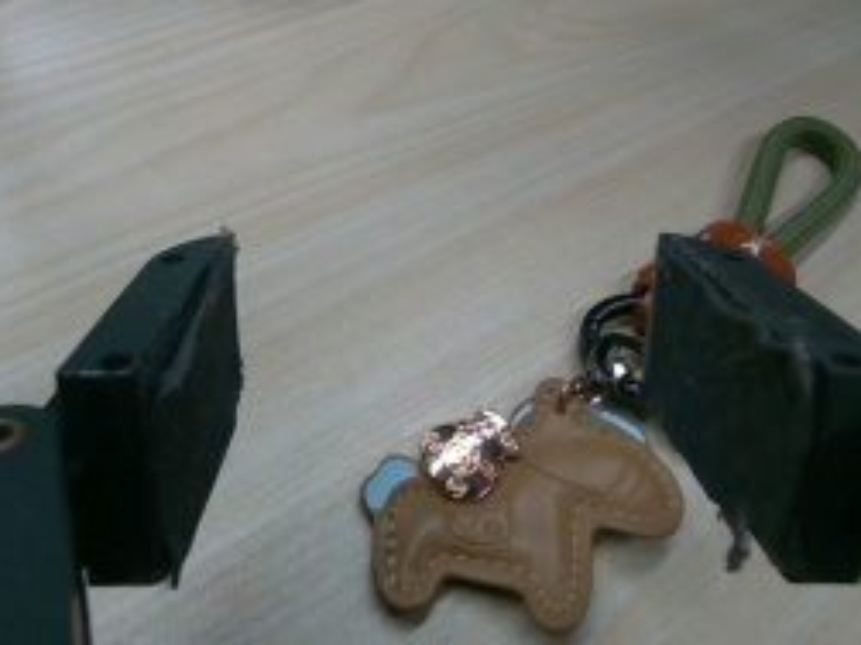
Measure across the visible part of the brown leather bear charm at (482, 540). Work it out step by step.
True size ≈ 5.5 cm
Edges: (383, 590), (654, 457)
Apparent size = sqrt((654 - 383)^2 + (590 - 457)^2) = 302 px
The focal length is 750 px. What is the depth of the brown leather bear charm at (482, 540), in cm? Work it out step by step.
Distance = focal length * true size / apparent size = 750 * 5.5 / 302 = 13.7 cm
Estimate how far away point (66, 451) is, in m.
0.068
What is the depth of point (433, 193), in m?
0.191
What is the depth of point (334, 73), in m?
0.222
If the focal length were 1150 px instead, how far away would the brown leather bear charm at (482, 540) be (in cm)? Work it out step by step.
Distance = focal length * true size / apparent size = 1150 * 5.5 / 302 = 20.9 cm
